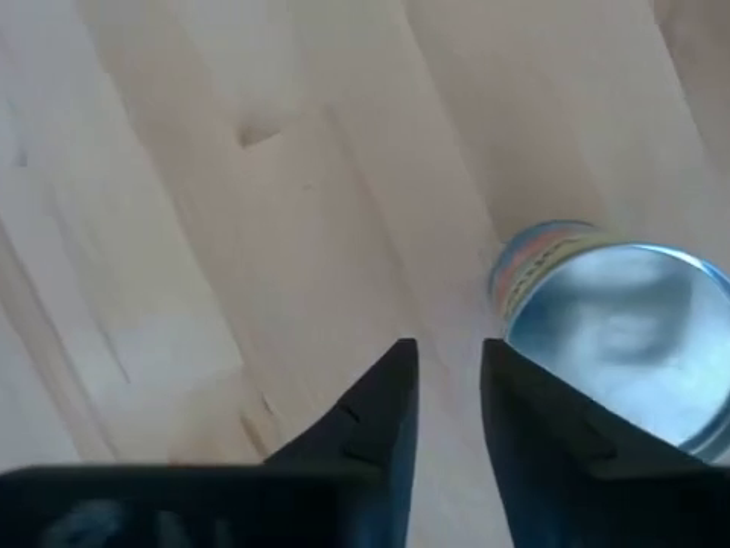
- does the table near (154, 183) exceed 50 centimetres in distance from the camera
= no
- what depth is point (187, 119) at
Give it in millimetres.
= 243
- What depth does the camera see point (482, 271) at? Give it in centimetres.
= 22.1
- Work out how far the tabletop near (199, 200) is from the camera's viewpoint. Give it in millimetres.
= 249
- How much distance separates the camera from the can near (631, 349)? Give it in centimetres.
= 11.9
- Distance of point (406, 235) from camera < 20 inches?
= yes
